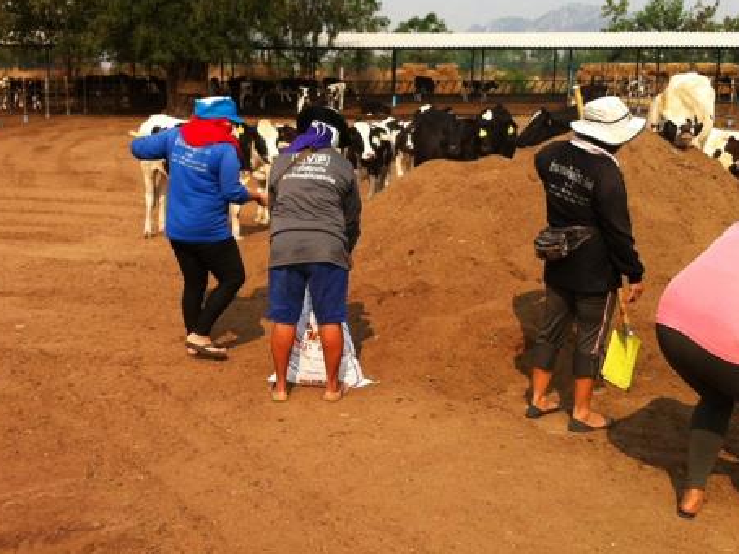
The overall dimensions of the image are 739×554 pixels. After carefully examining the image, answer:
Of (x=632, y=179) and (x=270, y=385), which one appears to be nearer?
(x=270, y=385)

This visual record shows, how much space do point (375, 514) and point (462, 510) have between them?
0.43 meters

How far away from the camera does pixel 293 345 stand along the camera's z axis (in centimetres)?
645

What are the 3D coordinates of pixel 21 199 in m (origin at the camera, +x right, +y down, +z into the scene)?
(-5.60, -1.26, 15.63)

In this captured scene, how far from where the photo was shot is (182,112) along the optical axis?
113 feet

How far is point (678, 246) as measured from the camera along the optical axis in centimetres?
842

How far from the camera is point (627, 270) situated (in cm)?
551

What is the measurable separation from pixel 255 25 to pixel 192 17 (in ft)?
8.59

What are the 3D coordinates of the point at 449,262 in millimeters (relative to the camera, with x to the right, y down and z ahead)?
(704, -130, 8632)

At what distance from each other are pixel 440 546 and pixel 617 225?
2063 millimetres

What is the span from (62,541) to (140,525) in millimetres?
364

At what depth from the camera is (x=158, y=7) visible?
31.3 meters

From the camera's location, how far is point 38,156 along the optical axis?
2226 cm

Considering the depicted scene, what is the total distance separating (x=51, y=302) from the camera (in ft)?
29.7

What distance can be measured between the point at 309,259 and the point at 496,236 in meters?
3.17

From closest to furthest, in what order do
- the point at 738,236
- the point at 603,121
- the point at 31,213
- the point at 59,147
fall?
the point at 738,236 → the point at 603,121 → the point at 31,213 → the point at 59,147

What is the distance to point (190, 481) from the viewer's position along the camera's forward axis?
204 inches

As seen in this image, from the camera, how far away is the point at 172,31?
103 ft

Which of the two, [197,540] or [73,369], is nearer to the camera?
[197,540]

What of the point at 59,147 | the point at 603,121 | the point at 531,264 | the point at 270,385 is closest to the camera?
the point at 603,121

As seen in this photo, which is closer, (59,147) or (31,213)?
(31,213)

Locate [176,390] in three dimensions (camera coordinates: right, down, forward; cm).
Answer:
(-132, 77, 666)

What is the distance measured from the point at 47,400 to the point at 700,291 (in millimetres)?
4182
